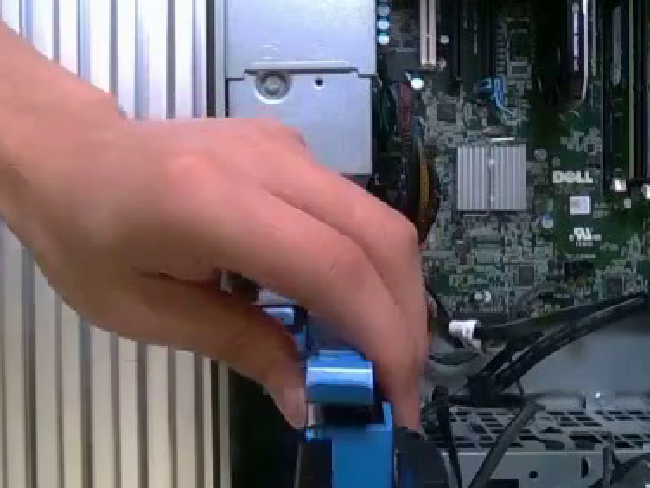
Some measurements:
Between the point at (460, 227) and the blue carrier near (353, 440), how far is it? 295 millimeters
Taking the point at (279, 189) as the reference, how far behind it is the point at (586, 461) in depth? 168 millimeters
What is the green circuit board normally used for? It connects a computer's parts so they can work together.
Find the depth of the blue carrier near (353, 440). 166 millimeters
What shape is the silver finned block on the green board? Roughly square
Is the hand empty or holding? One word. Holding
The point at (194, 172) vs the point at (344, 385): is the first one nearer the camera? True or false? false
